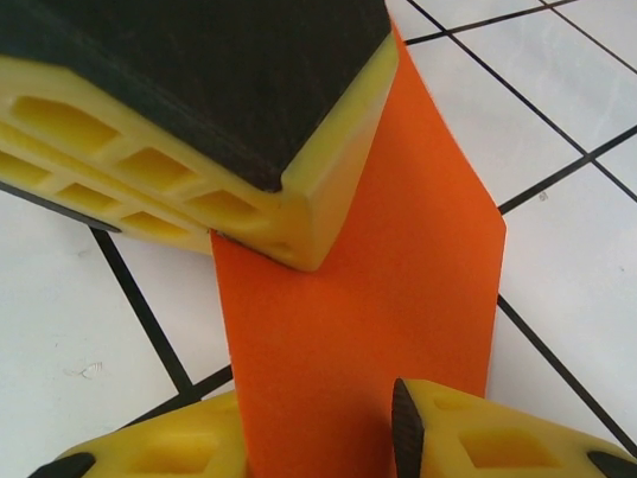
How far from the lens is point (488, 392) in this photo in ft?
0.456

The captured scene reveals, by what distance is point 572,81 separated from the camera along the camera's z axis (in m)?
0.249

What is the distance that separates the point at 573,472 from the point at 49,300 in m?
0.127

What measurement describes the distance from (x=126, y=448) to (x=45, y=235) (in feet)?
0.309

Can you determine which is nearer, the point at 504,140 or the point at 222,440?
the point at 222,440

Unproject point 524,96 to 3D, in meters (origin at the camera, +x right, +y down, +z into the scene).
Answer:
(0.104, -0.071, 0.231)

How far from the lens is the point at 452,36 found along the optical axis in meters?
0.250

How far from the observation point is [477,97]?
0.221 metres

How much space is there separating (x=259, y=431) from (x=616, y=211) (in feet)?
0.618

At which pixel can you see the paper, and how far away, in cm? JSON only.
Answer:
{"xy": [367, 300], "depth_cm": 10.3}

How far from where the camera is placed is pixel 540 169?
20.1 cm

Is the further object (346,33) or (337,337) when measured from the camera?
(337,337)

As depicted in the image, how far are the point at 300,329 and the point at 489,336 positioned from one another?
87mm

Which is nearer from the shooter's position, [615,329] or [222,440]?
[222,440]

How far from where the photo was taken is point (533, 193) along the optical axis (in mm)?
192

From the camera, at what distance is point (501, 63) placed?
0.244 meters

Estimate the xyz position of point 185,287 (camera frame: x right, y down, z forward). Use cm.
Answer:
(-3.9, 1.4, 13.8)

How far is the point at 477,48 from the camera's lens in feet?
0.811
